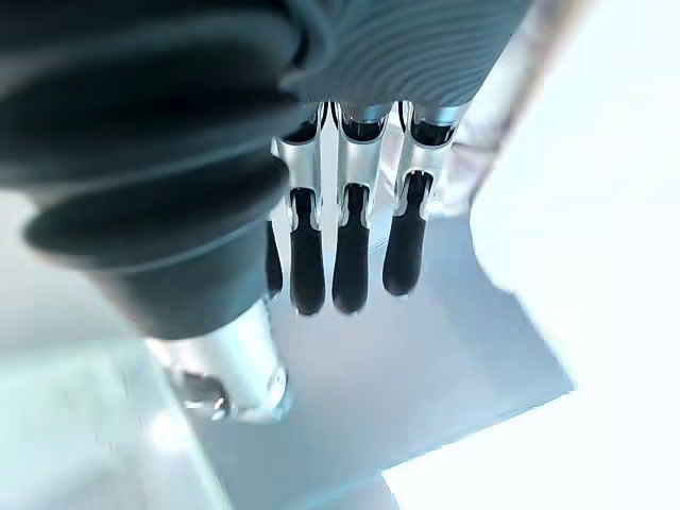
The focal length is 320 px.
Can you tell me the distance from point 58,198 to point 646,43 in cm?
43.7

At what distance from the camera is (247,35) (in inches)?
2.05

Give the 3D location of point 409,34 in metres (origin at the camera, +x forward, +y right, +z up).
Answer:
(0.062, 0.015, 0.045)

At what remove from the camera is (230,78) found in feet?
0.183

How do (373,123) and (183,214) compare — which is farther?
(373,123)

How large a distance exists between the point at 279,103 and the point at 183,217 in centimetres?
3.1

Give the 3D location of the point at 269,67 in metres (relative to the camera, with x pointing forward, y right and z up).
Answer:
(0.058, -0.011, 0.037)

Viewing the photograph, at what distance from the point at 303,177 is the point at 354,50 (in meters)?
0.069

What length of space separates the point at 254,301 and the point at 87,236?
81mm

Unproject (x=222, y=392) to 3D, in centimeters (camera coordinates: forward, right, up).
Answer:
(17.6, -6.0, -6.9)

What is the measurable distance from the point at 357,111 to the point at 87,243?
0.294 ft

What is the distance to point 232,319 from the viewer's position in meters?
0.137

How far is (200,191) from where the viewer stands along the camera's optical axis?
0.225 ft

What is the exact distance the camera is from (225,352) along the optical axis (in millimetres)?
152

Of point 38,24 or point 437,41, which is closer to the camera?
point 38,24

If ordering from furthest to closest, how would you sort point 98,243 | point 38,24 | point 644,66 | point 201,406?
point 644,66 → point 201,406 → point 98,243 → point 38,24

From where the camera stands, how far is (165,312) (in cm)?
12.1

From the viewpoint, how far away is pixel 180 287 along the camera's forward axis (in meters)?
0.096

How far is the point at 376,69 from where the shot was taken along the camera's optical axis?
6.8cm

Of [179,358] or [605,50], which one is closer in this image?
[179,358]

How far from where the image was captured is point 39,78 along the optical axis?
0.049 metres

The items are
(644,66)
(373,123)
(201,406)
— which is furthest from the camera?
(644,66)
